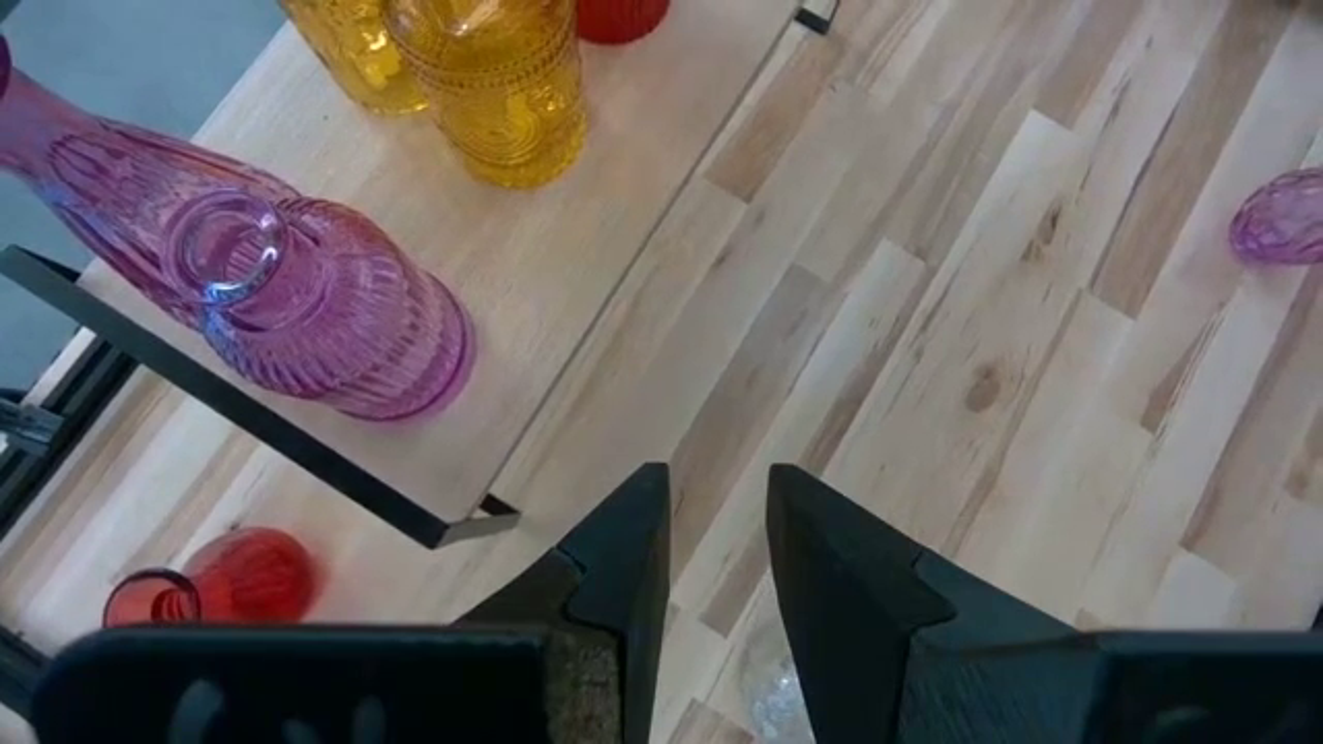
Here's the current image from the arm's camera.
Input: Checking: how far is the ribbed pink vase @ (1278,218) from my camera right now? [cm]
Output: Its depth is about 43.0 cm.
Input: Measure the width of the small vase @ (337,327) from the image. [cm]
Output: My estimate is 5.7 cm.
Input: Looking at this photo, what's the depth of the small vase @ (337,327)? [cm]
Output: It's 18.9 cm away.
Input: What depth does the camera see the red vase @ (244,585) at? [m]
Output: About 0.344 m.
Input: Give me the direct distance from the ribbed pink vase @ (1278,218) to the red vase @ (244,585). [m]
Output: Just about 0.657 m.
